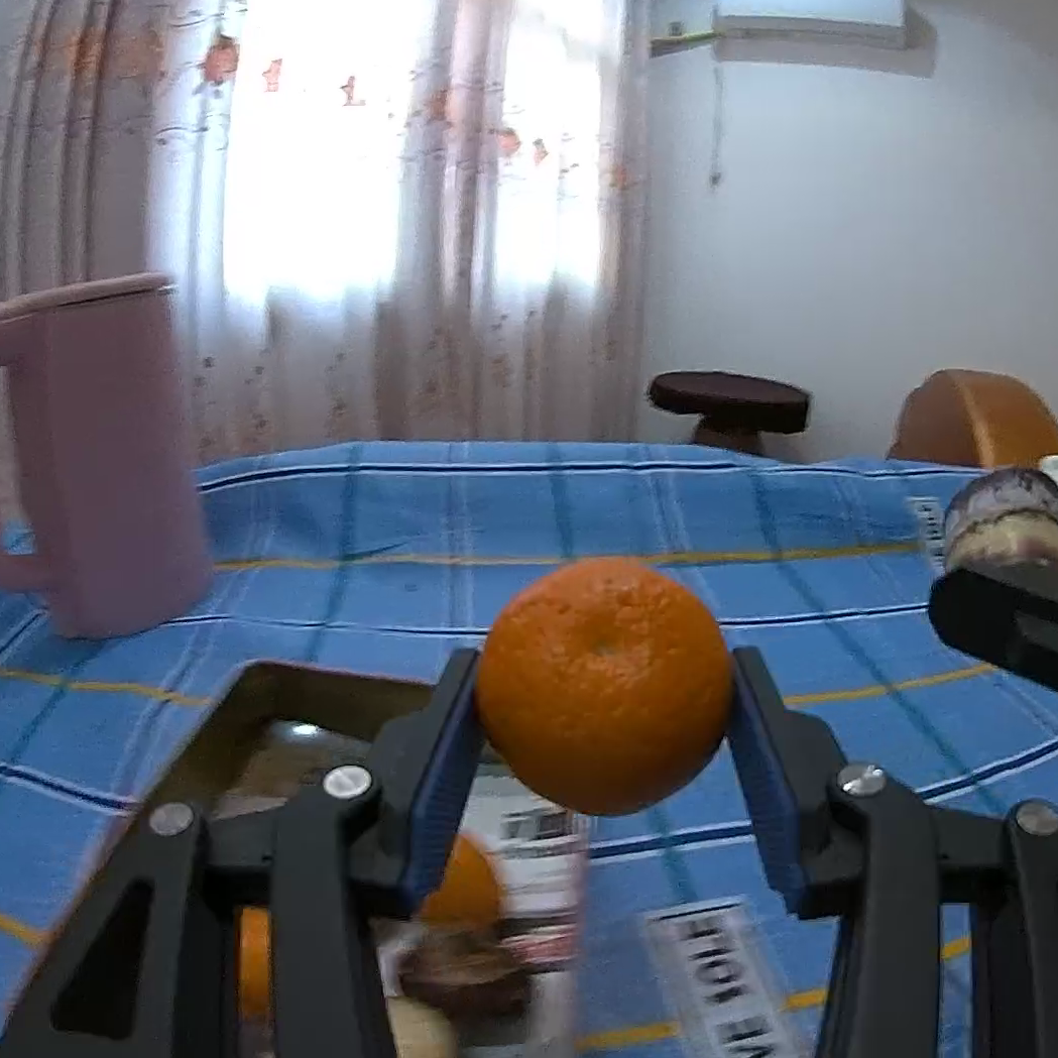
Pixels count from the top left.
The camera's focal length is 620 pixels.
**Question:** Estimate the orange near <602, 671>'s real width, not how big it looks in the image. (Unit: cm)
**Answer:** 4.3 centimetres.

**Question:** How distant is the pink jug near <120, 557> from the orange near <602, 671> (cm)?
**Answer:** 35.0 centimetres.

